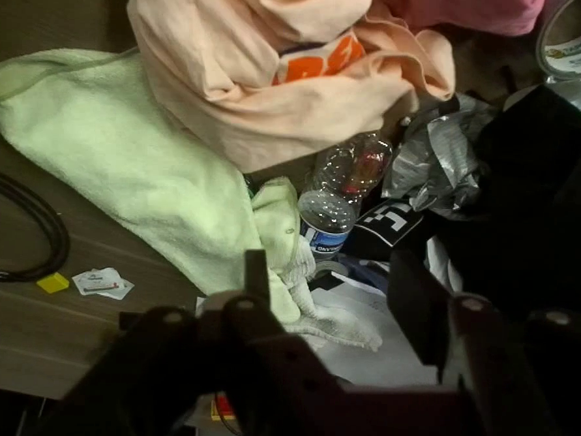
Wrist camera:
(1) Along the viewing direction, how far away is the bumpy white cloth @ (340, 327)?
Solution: Around 660 mm.
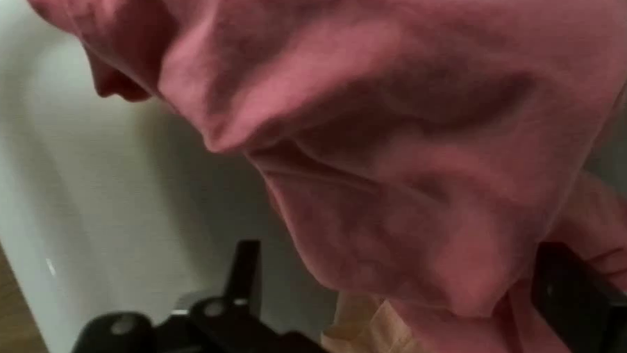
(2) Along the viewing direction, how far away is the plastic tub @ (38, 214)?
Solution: Around 165 mm.
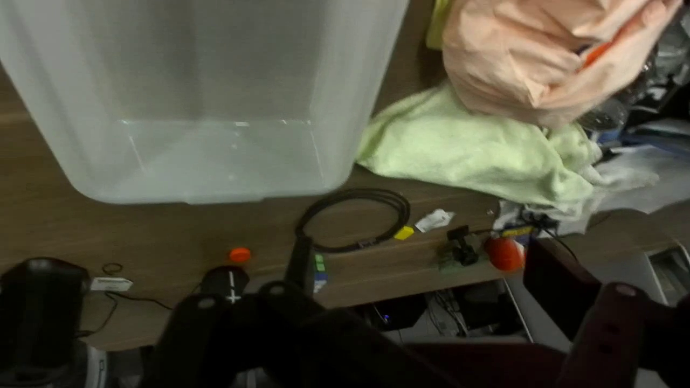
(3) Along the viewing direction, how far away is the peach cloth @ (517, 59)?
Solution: Around 377 mm.
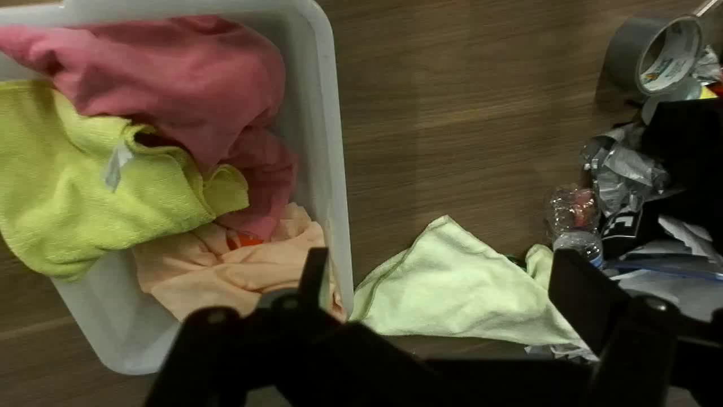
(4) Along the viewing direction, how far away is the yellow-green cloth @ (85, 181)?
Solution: Around 343 mm.
